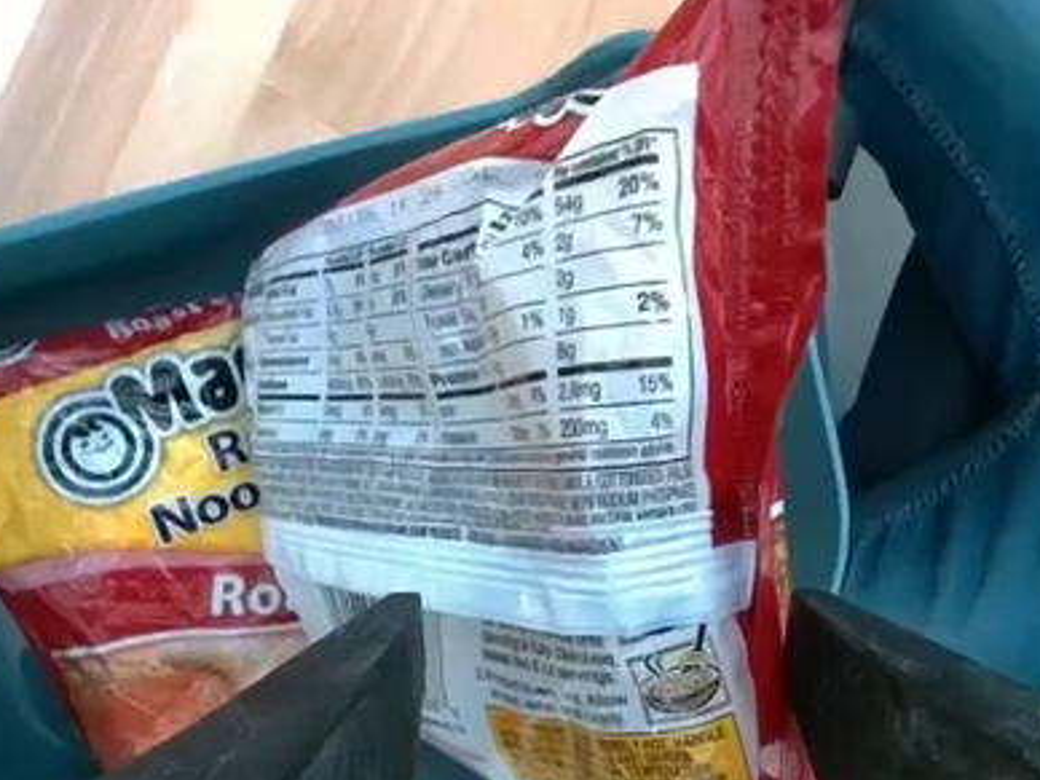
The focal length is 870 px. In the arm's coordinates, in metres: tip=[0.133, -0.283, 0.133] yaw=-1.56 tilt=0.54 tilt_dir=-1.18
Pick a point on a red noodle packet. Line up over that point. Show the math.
Red noodle packet: at (545, 448)
Going straight down, the gripper lands at: (604, 634)
Error right in the picture ~ -0.008 m
Error up in the picture ~ 0.024 m
Picture right, in the arm's axes = (cos(yaw), sin(yaw)) = (cos(-1.56), sin(-1.56)) = (0.011, -1.000)
Picture up, in the arm's axes = (-sin(yaw), cos(yaw)) = (1.000, 0.011)
Move = error right * picture right + error up * picture up = -0.008 * (0.011, -1.000) + 0.024 * (1.000, 0.011) = (0.024, 0.008) m
New position = tip + move = (0.133, -0.283) + (0.024, 0.008) = (0.157, -0.275) m
Length of the move = sqrt(0.024**2 + 0.008**2) = 0.025 m
Already lined up (within 0.02 m)? 0.025 >= 0.02, so no
